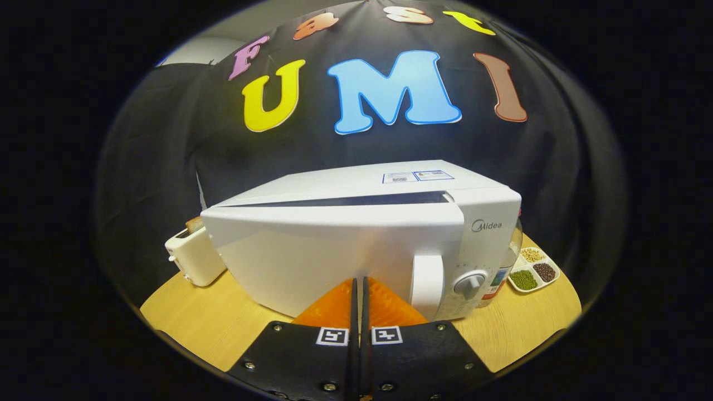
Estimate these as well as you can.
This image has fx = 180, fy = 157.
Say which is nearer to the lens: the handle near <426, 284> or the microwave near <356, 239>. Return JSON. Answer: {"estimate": "handle"}
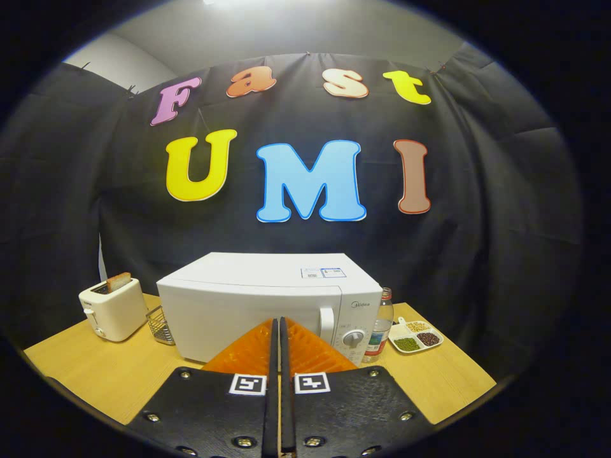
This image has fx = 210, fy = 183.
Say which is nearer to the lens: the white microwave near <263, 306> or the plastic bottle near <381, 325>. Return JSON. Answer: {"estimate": "white microwave"}
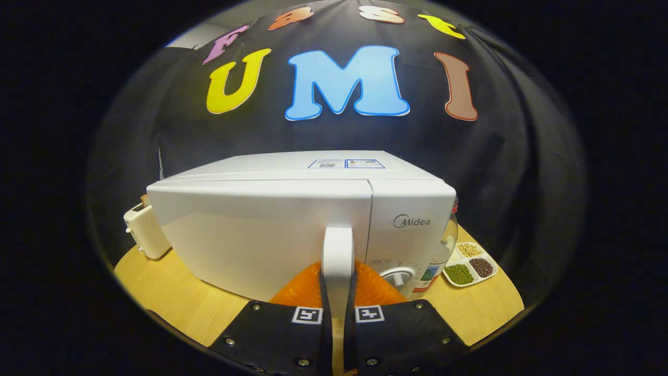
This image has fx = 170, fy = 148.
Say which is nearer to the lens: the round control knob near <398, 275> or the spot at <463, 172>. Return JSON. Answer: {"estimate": "round control knob near <398, 275>"}
